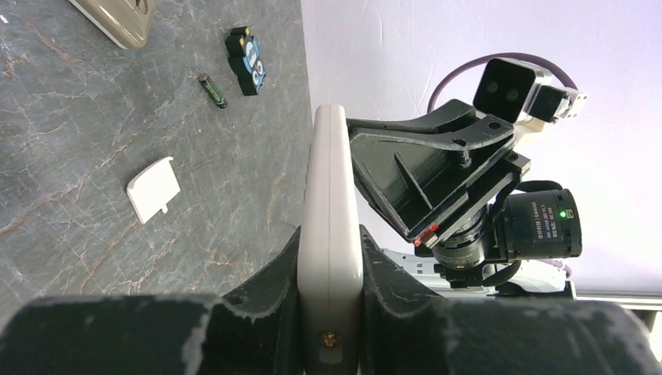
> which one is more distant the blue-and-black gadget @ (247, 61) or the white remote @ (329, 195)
blue-and-black gadget
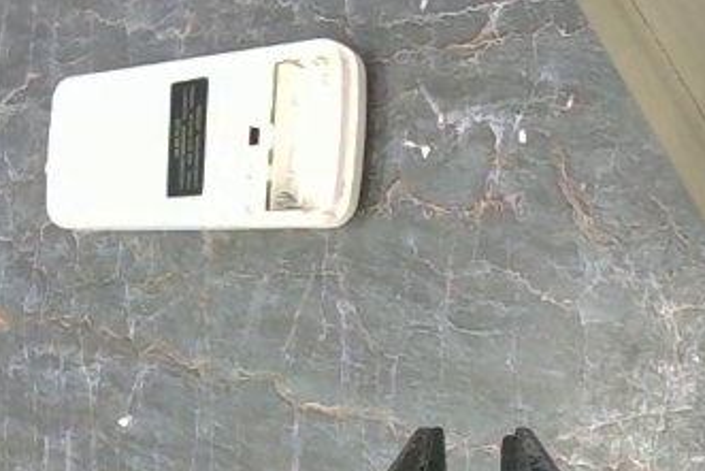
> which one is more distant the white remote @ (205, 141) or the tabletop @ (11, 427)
tabletop
